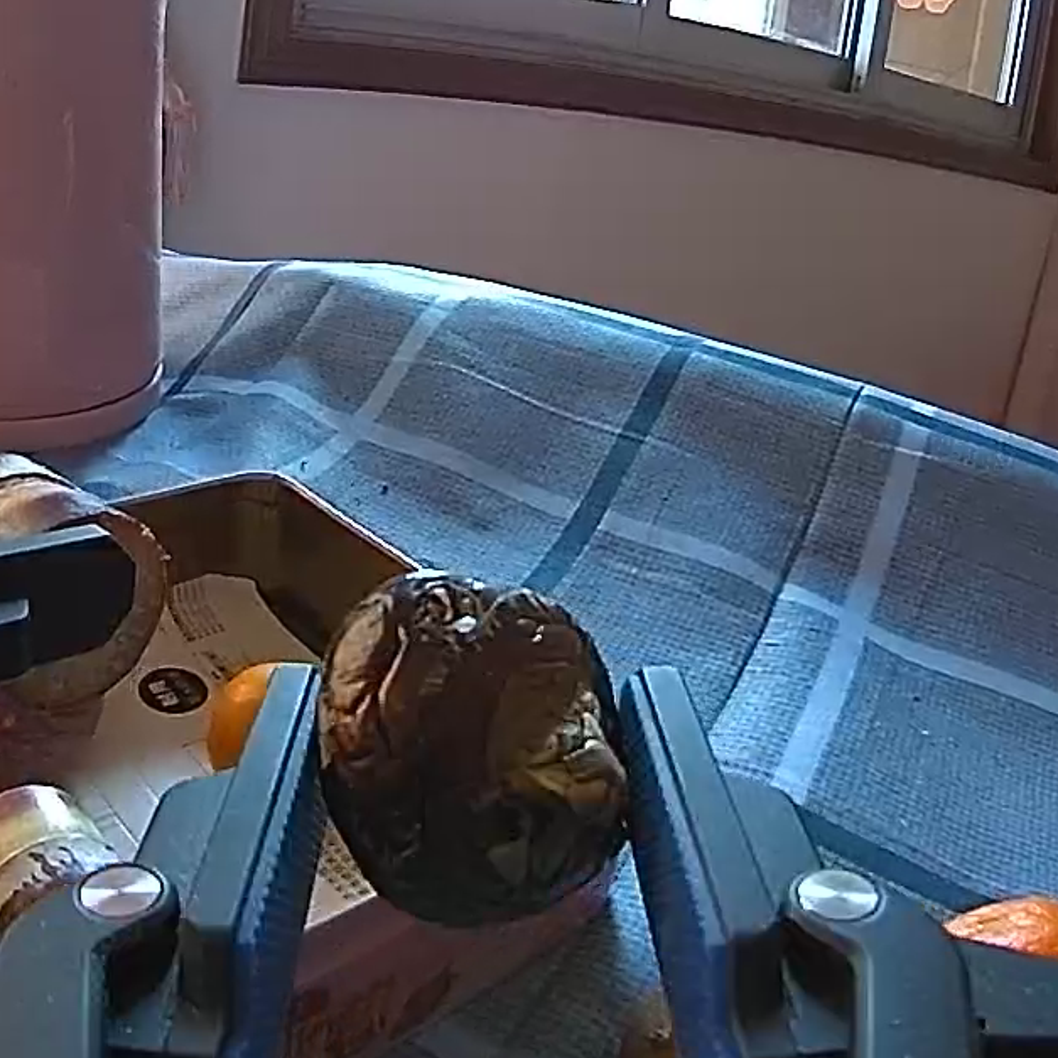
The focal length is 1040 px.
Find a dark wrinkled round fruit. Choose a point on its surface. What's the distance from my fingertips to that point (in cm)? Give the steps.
Where the fingertips would meet: pixel (475, 713), depth ≈ 12.9 cm
Dark wrinkled round fruit: pixel (459, 714), depth ≈ 10.0 cm
Forward = object depth − fingertip depth = 10.0 − 12.9 = -2.9 cm
Right of the fingertips ≈ -0.2 cm
Down from the fingertips ≈ -0.8 cm
Distance = √(forward² + right² + down²) = √((-2.9)² + (-0.2)² + (-0.8)²) = 3.0 cm
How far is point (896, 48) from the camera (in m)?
1.809
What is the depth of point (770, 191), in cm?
160.0
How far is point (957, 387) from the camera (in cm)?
209.4
